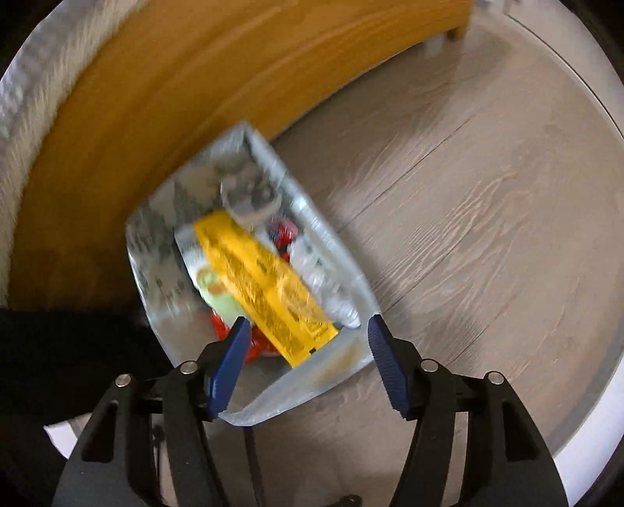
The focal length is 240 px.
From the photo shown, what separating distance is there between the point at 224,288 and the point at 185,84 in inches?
10.15

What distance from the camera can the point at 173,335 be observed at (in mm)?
237

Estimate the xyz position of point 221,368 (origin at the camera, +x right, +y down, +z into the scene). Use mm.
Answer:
(-34, 42, 80)

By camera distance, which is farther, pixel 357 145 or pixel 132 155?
pixel 357 145

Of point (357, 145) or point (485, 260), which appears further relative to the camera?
point (357, 145)

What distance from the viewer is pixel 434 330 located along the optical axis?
1.148ft

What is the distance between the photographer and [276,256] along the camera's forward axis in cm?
31.5

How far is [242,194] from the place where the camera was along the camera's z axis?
0.910 ft

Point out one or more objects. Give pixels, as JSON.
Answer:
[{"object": "clear-lined trash bin", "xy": [352, 280]}]

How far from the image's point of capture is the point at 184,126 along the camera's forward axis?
228mm

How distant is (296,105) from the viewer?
340mm

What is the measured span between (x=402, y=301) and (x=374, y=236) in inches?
4.61

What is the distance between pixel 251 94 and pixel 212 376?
12.71 inches

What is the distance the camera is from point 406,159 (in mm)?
381

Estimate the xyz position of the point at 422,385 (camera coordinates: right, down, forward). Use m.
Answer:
(0.039, 0.045, 0.070)

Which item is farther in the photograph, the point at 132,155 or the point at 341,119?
the point at 341,119

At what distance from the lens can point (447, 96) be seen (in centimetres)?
36.8

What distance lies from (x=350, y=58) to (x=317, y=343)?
0.451m
